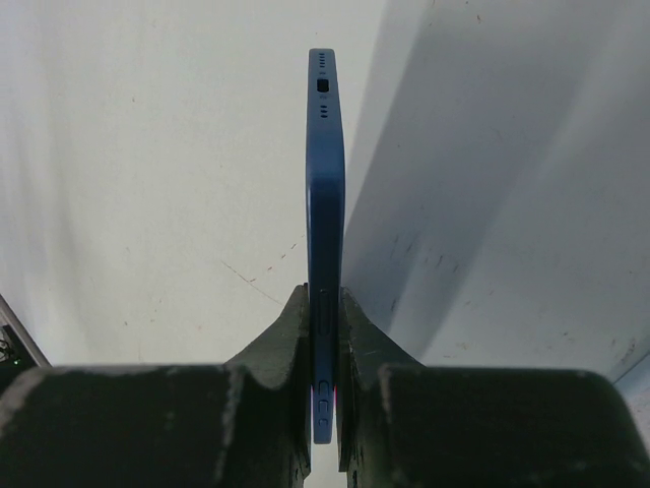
Give me the depth of the blue phone near 326,158. Answer in mm. -> 81
What would a ruler say the blue phone near 326,158 is, lengthwise? Answer in mm. -> 126
